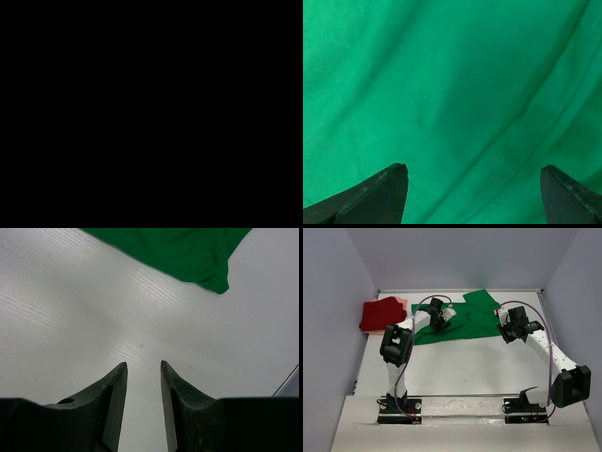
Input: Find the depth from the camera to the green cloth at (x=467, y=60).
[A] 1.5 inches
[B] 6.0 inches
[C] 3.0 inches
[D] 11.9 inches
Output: [B] 6.0 inches
